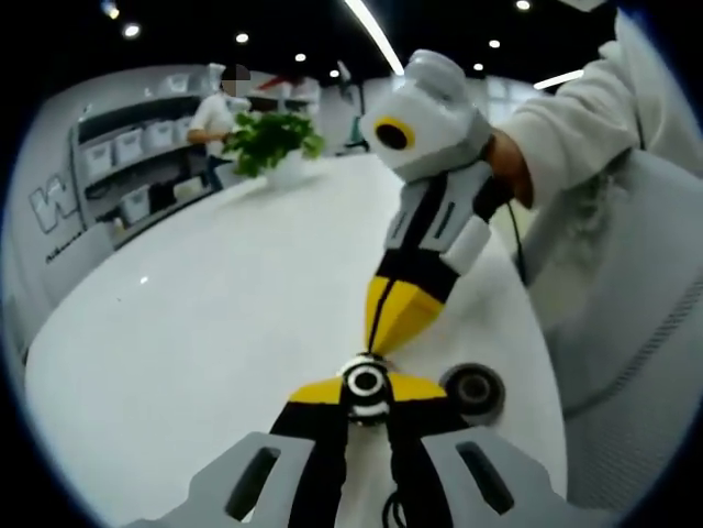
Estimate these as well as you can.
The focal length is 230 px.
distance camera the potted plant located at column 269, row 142 Approximately 62.2 cm.
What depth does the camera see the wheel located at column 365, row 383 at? It's 12.3 cm away.
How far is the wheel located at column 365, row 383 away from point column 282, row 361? My estimate is 7.2 cm.
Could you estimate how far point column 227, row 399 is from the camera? 13.0 cm or so.
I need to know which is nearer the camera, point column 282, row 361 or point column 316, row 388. Point column 316, row 388 is nearer.
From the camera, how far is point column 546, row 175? 13.5 cm, roughly.
